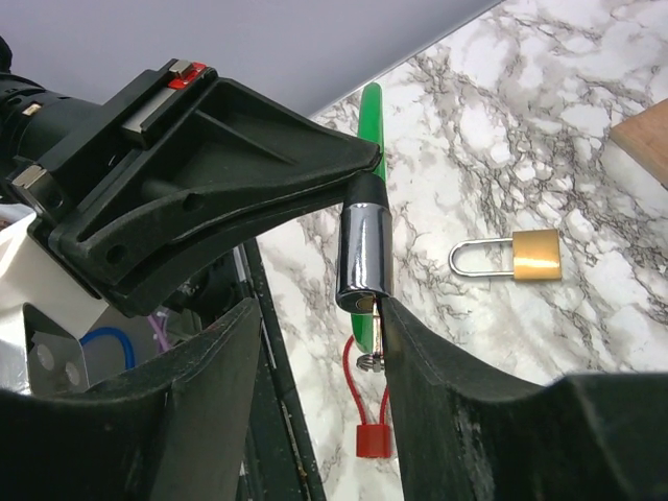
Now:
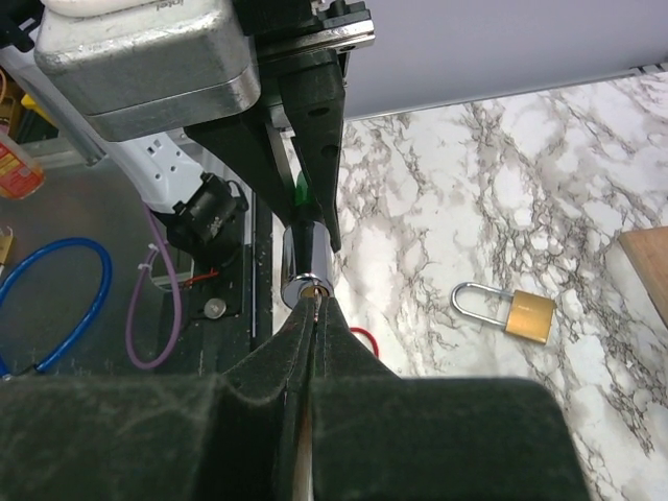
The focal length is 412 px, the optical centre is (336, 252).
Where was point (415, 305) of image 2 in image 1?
[416, 284]
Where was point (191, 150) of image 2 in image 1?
hidden
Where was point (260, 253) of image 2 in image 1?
[258, 284]
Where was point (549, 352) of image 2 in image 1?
[569, 285]
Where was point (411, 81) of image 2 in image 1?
[348, 60]
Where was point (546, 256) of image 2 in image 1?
[536, 184]
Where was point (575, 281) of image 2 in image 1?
[576, 199]
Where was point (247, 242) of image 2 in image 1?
[242, 279]
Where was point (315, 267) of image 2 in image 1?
moved
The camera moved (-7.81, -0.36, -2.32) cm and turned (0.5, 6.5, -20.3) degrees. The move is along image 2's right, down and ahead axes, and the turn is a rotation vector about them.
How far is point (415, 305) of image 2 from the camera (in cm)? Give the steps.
In image 1: (416, 284)
Lens distortion: small
With the camera's turn undone = (416, 284) rotated by (-0.5, -6.5, 20.3) degrees = (353, 304)
Parallax in x = 353 - 415 = -62 px
Pixels from centre = 353 - 336 = 17 px
Depth = (focal length × move right - pixels from centre × move ahead) / parallax = (412 × (-7.81) - 17 × (-2.32)) / (-62) = (-3217.72 - (-39.44)) / (-62) = -3178.28 / (-62) = 51.3 cm
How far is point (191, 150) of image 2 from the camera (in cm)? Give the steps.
In image 1: hidden, so can't triangulate
Depth by eye ≈ 70.9 cm
